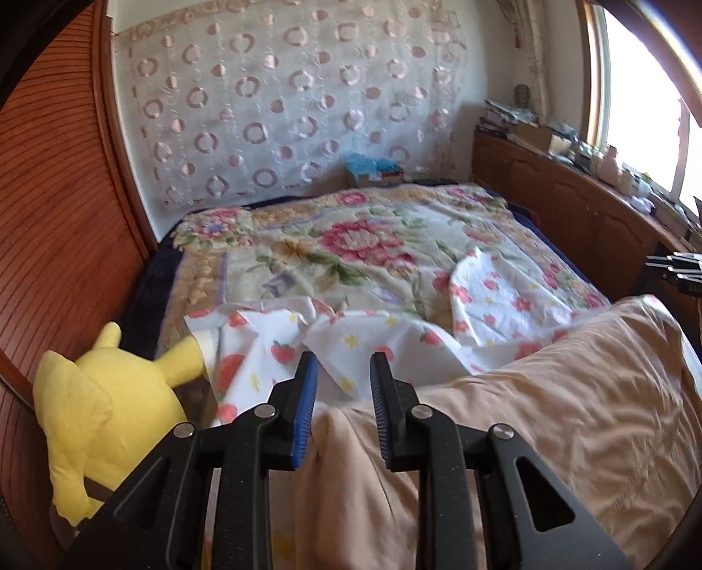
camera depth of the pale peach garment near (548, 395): 156 millimeters
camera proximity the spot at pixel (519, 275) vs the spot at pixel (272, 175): the spot at pixel (519, 275)
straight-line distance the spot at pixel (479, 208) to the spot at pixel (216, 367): 1089 millimeters
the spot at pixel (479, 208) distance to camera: 989 millimeters
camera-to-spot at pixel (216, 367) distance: 355 millimeters
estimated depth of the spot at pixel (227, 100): 1155 millimeters
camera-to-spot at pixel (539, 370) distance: 181 millimeters
